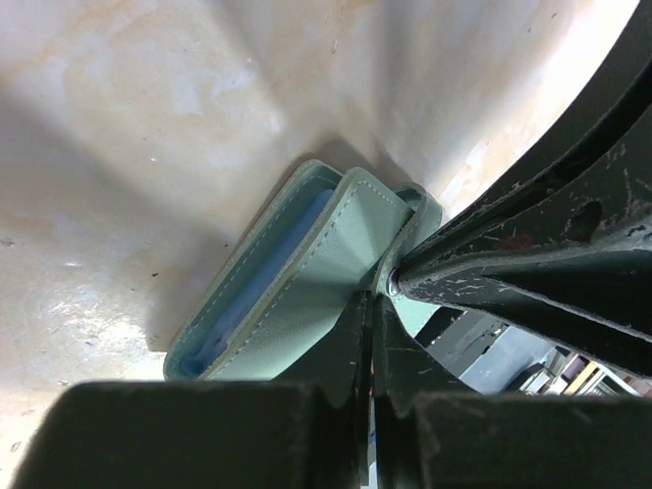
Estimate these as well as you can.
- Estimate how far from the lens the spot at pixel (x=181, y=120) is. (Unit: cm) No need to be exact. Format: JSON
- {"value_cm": 9}
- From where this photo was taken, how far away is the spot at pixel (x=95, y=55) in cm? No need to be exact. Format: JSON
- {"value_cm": 7}
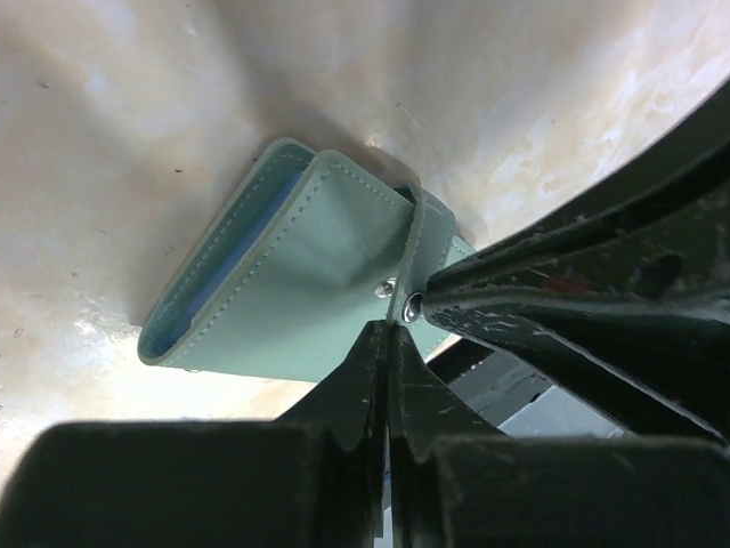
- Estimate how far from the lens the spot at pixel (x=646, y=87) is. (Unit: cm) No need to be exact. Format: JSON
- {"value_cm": 19}
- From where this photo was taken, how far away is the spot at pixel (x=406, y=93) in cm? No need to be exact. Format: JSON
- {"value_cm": 13}
